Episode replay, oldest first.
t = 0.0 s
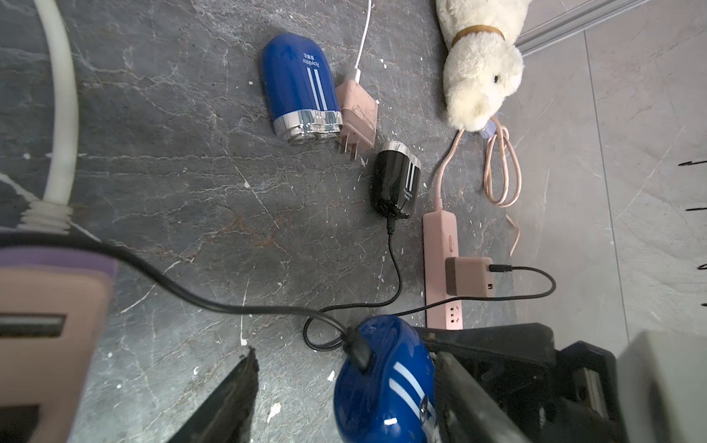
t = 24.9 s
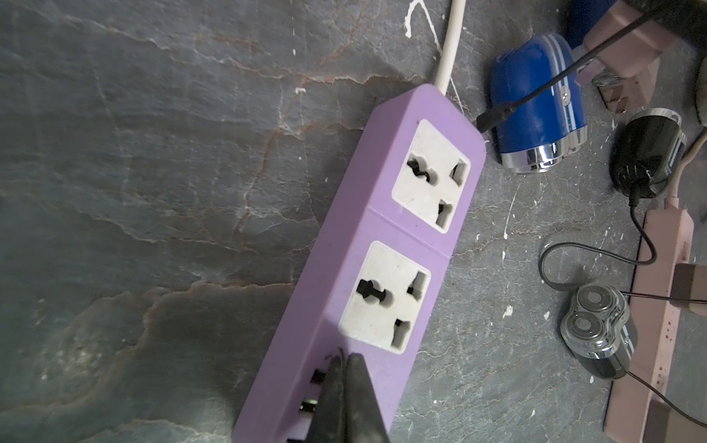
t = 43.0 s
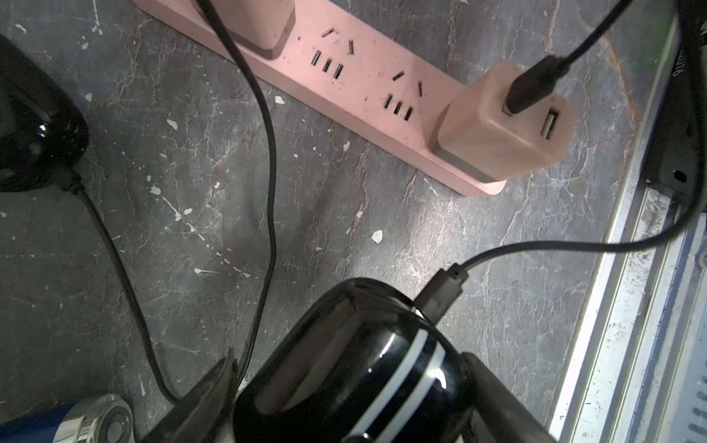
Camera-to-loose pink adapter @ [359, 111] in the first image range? roughly 0.235 meters
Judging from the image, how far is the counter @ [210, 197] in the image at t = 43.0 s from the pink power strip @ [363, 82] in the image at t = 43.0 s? roughly 0.104 meters
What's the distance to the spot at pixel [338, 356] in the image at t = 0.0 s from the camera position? roughly 0.227 meters
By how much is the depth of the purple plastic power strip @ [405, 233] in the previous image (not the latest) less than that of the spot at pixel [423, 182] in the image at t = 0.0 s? 0.257 meters
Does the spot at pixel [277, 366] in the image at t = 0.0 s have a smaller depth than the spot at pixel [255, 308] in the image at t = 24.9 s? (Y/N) N
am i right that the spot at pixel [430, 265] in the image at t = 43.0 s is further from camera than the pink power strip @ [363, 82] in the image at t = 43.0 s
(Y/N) Y
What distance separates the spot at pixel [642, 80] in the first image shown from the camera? roughly 0.547 meters
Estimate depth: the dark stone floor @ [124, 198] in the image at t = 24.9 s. roughly 0.089 meters
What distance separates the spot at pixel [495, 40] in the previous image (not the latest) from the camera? roughly 0.174 meters
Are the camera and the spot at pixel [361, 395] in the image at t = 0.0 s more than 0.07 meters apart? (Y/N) Y
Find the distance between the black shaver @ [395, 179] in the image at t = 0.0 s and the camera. roughly 0.264 meters
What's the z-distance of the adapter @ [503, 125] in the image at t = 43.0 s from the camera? roughly 0.103 meters
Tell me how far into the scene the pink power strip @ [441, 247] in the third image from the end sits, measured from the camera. roughly 0.331 meters
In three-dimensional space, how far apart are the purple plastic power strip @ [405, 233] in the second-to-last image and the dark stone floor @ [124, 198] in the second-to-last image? roughly 0.099 meters
